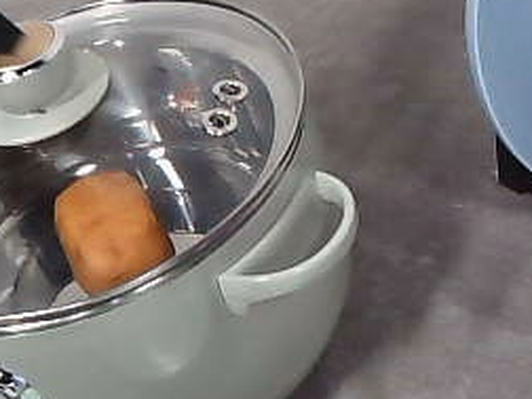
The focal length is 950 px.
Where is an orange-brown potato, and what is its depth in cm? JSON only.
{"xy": [108, 229], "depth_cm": 47.2}
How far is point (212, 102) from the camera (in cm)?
50.3
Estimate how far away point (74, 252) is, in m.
0.480
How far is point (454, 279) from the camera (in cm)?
51.6
